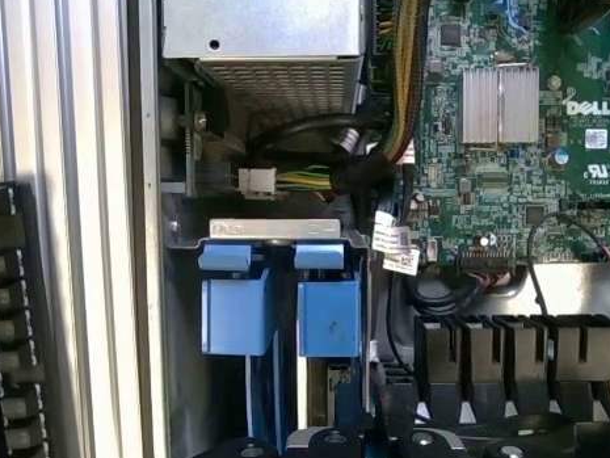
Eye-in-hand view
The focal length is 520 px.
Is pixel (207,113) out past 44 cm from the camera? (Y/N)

N.

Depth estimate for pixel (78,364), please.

35.4 cm.

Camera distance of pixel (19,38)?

34.3 cm.

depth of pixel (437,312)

29.7 cm.

